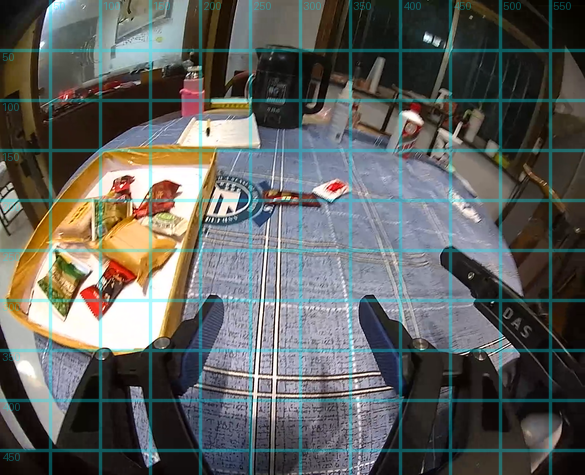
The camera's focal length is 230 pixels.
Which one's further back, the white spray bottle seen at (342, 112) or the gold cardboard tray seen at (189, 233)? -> white spray bottle
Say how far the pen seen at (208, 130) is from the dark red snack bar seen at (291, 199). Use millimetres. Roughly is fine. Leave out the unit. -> 305
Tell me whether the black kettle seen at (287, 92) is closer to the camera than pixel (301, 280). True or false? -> False
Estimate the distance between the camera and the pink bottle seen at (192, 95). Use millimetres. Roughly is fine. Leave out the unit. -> 559
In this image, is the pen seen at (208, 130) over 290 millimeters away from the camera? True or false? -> True
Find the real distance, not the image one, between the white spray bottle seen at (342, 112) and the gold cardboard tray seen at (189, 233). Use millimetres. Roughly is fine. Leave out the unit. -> 480
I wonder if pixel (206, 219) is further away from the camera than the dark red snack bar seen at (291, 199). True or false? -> False
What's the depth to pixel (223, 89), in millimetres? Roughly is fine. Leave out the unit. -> 1502
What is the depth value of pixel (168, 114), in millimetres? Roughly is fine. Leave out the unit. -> 653
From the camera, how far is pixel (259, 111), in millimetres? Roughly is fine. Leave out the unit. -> 518
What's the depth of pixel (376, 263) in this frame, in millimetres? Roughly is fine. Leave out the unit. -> 264
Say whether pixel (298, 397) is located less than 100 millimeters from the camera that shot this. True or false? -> False
